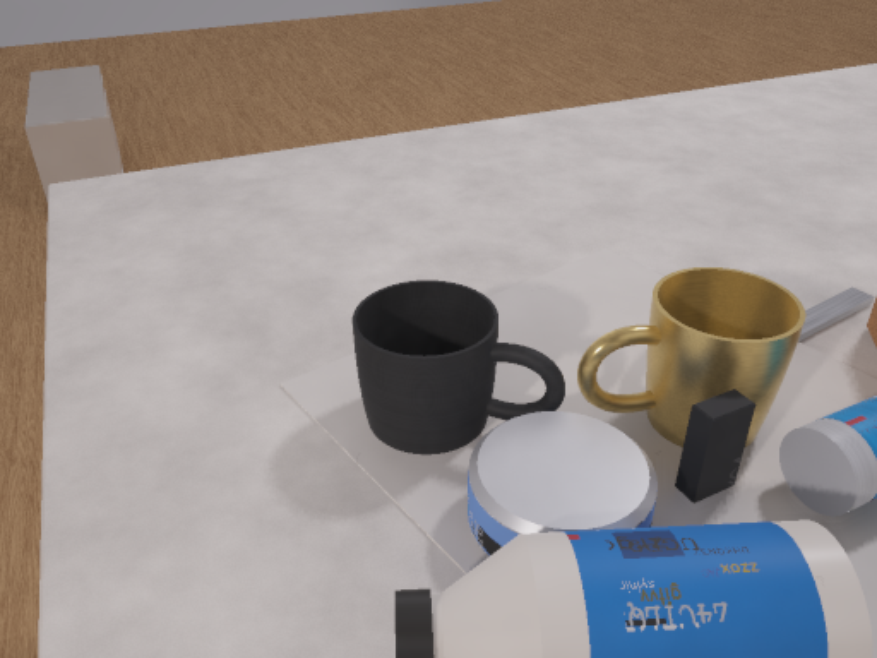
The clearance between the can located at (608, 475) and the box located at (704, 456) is 22 mm.
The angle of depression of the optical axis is 33 deg.
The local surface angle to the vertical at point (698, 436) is 0 deg.
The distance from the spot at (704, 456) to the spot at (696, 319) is 101 mm.
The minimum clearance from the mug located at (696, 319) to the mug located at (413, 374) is 8 mm.
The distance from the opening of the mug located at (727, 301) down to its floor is 70 mm.
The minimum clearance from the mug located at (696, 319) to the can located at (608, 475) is 16 mm.
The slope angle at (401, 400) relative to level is 88 deg.
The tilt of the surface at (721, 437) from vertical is 0 deg.
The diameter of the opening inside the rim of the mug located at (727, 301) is 68 mm.
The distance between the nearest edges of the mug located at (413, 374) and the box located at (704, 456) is 61 mm.
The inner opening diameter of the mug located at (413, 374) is 71 mm.
